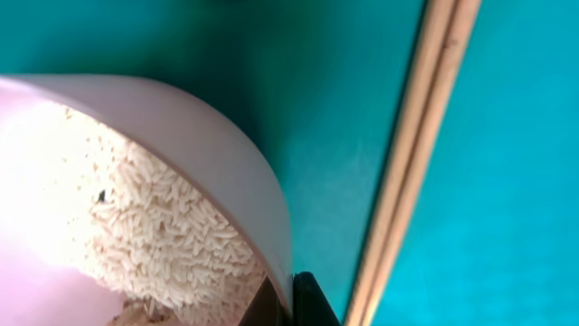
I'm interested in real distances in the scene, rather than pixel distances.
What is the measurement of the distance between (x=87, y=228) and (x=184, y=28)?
0.269 feet

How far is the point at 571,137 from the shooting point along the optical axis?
11.4 centimetres

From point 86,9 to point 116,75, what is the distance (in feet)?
0.069

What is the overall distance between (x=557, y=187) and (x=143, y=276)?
161 mm

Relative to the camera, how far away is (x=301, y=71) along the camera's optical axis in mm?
108

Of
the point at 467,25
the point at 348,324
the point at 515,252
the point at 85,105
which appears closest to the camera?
the point at 85,105

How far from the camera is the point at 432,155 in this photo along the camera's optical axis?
119 mm

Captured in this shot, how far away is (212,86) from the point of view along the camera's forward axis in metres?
0.112

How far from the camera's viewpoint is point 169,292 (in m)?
0.128

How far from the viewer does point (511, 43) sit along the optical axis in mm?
101

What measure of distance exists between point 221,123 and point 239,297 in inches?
2.61

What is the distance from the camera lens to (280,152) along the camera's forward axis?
122 mm

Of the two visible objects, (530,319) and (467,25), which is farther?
(530,319)

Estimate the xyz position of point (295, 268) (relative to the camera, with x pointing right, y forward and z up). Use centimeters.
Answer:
(0.3, 14.9, -4.8)

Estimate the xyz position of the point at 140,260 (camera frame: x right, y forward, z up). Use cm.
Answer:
(-5.7, 12.6, -3.7)

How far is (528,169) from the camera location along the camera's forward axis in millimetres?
120

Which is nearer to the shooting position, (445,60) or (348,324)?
(445,60)

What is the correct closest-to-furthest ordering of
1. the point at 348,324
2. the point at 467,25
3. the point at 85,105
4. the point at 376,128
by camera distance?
1. the point at 85,105
2. the point at 467,25
3. the point at 376,128
4. the point at 348,324

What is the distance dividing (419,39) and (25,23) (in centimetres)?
12.3

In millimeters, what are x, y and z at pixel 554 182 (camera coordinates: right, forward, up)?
(99, 122, -7)

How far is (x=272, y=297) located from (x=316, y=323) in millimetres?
14

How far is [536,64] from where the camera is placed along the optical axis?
103 millimetres

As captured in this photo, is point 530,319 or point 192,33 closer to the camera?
point 192,33
